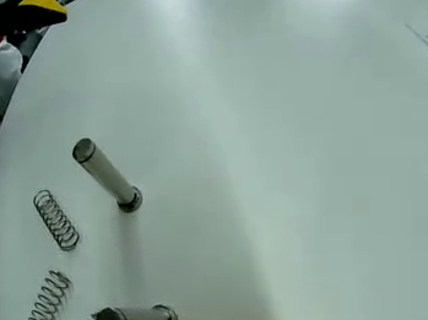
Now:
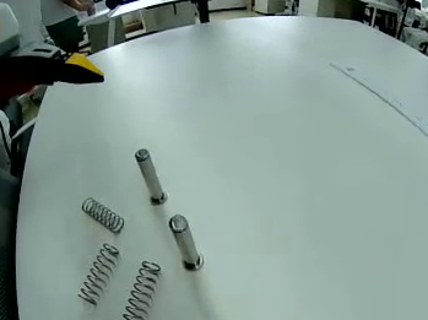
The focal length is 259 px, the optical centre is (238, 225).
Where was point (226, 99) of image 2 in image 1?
[260, 45]
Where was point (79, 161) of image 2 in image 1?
[50, 125]
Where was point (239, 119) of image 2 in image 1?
[275, 77]
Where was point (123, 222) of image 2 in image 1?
[79, 236]
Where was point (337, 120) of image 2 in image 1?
[416, 105]
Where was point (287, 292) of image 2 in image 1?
out of view
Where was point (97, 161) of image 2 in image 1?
[68, 127]
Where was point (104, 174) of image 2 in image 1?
hidden
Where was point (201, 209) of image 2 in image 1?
[189, 231]
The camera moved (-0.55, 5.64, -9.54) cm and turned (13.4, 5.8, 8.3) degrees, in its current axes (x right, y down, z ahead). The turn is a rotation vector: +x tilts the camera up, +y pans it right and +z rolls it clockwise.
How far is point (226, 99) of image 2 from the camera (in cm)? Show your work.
In image 1: (260, 45)
Lens distortion: too large to triangulate
Depth ≈ 33.3 cm
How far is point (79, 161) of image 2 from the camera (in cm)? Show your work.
In image 1: (50, 125)
Lens distortion: too large to triangulate
Depth ≈ 27.4 cm
